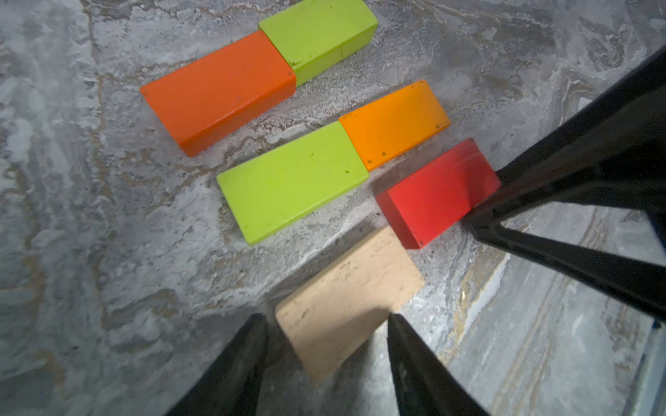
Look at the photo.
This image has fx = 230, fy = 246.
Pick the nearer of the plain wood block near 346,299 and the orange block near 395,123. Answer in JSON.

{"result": "plain wood block"}

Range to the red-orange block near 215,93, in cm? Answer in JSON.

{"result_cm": 9.6}

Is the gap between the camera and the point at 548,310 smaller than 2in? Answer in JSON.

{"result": false}

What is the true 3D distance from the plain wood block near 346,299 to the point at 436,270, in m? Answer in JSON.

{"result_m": 0.053}

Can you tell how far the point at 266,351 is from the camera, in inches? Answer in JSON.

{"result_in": 3.6}

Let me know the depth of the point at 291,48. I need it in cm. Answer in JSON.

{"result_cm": 10.8}

